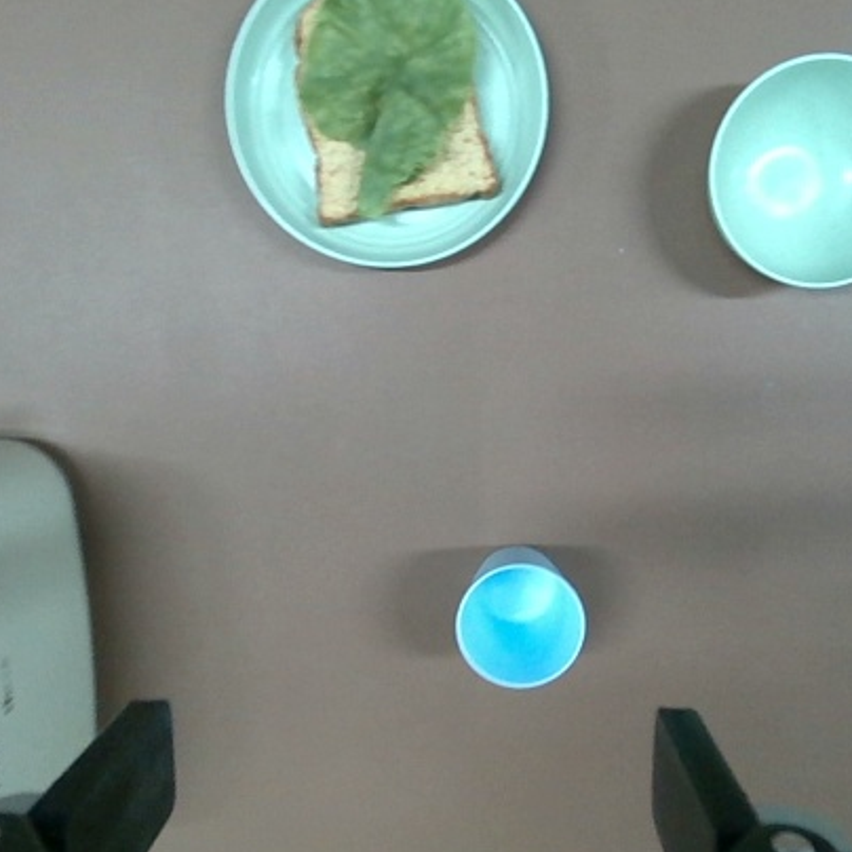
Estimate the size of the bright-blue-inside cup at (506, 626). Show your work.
Physical size: about 8.0 cm
Edges: (456, 626), (585, 626)
Apparent size = 585 - 456 = 129 px
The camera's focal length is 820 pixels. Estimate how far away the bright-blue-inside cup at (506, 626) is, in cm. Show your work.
Distance from the camera = focal length * physical size / apparent size = 820 * 8.0 / 129 = 50.9 cm
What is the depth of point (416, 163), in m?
0.504
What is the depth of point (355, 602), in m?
0.576
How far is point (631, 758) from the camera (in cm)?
59.0
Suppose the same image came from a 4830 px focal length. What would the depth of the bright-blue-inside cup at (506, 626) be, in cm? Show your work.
Distance from the camera = focal length * physical size / apparent size = 4830 * 8.0 / 129 = 299.5 cm
